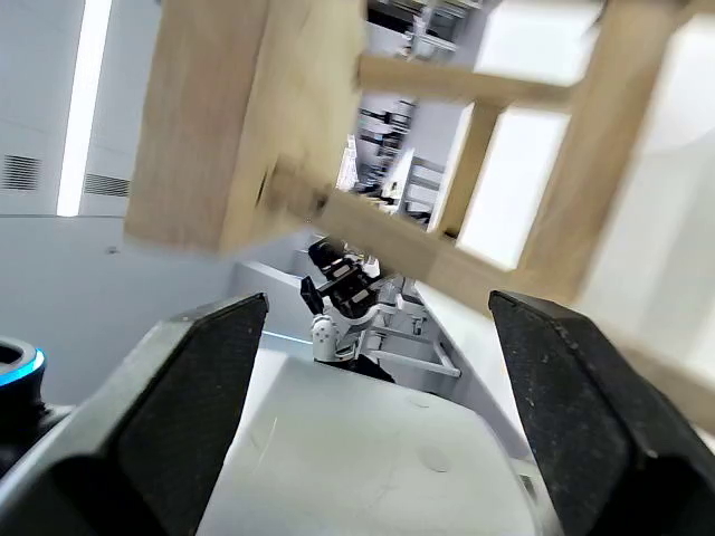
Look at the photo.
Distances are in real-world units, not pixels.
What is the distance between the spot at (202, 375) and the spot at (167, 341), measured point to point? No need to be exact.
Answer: 10 mm.
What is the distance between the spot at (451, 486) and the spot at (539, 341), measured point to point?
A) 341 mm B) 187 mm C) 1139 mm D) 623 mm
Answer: B
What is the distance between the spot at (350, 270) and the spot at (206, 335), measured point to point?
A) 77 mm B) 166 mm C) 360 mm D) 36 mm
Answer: C
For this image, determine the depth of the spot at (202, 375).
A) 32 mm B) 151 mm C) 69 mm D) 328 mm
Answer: C
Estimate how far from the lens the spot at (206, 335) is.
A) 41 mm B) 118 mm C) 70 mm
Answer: C
